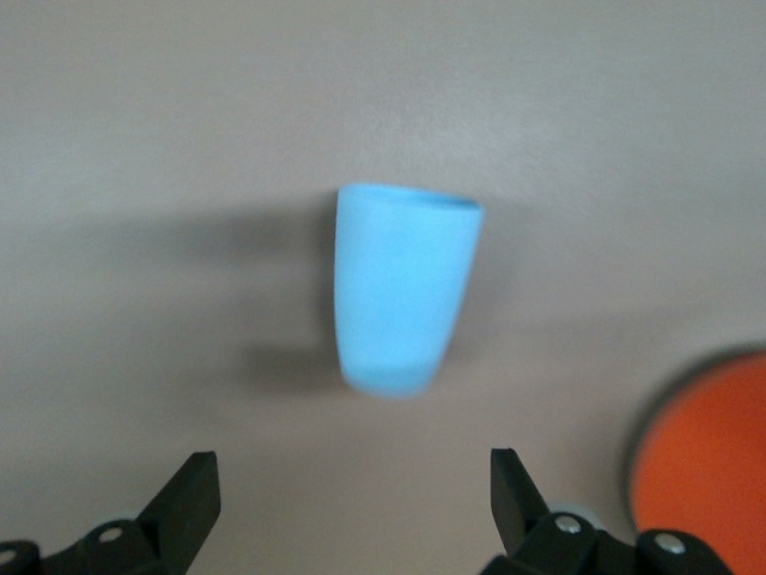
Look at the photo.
forward reach from the gripper tips to the cup at (405,240): 7.6 centimetres
vertical end effector jog to the cup at (405,240) in wrist frame: 7.6 centimetres up
the cup at (405,240) sideways distance from gripper: 2.1 centimetres to the right
